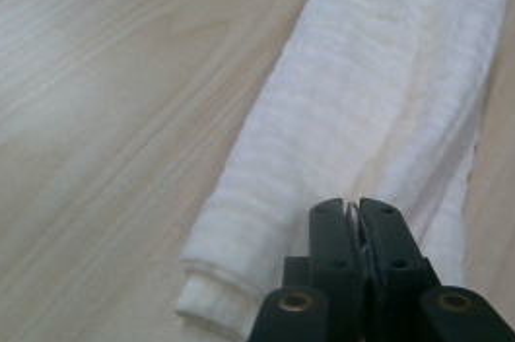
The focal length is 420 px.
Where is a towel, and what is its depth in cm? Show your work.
Pixel: (360, 129)
Opposite edges: (236, 143), (467, 178)
Apparent size = sqrt((467 - 236)^2 + (178 - 143)^2) = 234 px
True size ≈ 7.3 cm
Distance from the camera = focal length * true size / apparent size = 420 * 7.3 / 234 = 13.1 cm
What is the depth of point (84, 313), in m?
0.111
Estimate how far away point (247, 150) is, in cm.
12.0
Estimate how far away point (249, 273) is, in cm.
9.6
